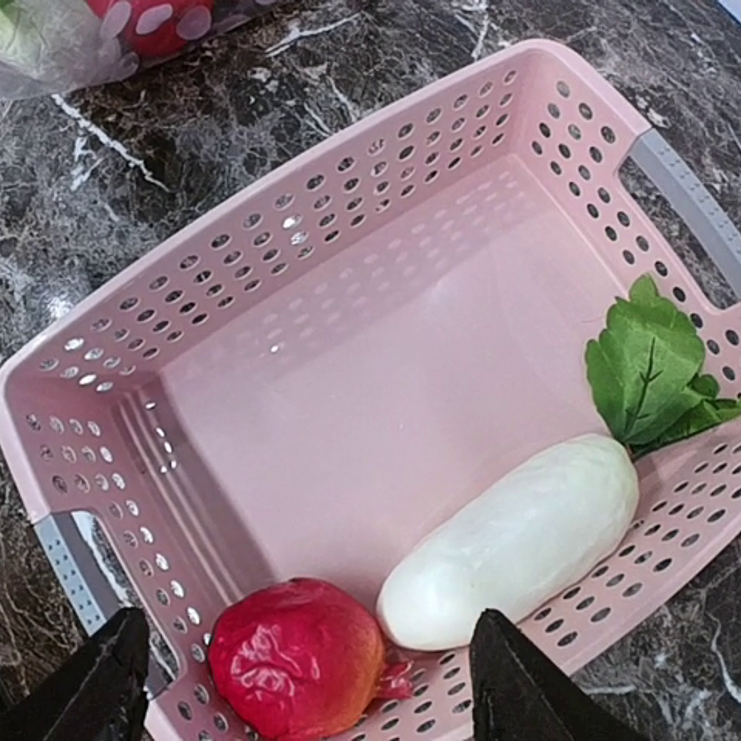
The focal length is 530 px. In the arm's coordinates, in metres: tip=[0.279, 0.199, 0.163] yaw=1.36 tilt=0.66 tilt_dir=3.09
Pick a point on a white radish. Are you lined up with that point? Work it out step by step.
White radish: pixel (541, 528)
Going straight down, the gripper lands at: (352, 546)
Offset right in the image ≈ 0.076 m
Offset up in the image ≈ 0.010 m
Image right, in the arm's axes = (cos(yaw), sin(yaw)) = (cos(1.36), sin(1.36)) = (0.209, 0.978)
Image up, in the arm's axes = (-sin(yaw), cos(yaw)) = (-0.978, 0.209)
Move = offset right · image right + offset up · image up = 0.076 · (0.209, 0.978) + 0.010 · (-0.978, 0.209) = (0.006, 0.076) m
Target = tip + move = (0.279, 0.199) + (0.006, 0.076) = (0.285, 0.275) m
Distance to move = √(0.006² + 0.076²) = 0.076 m
Lined up (within 0.02 m)? 0.076 ≥ 0.02, so no
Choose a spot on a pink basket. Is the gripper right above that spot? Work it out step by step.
Pink basket: pixel (324, 366)
Going straight down, the gripper lands at: (352, 546)
Offset right in the image ≈ -0.011 m
Offset up in the image ≈ 0.087 m
Image right, in the arm's axes = (cos(yaw), sin(yaw)) = (cos(1.36), sin(1.36)) = (0.209, 0.978)
Image up, in the arm's axes = (-sin(yaw), cos(yaw)) = (-0.978, 0.209)
Move = offset right · image right + offset up · image up = -0.011 · (0.209, 0.978) + 0.087 · (-0.978, 0.209) = (-0.087, 0.007) m
Target = tip + move = (0.279, 0.199) + (-0.087, 0.007) = (0.192, 0.206) m
Distance to move = √((-0.087)² + 0.007²) = 0.087 m
Lined up (within 0.02 m)? 0.087 ≥ 0.02, so no
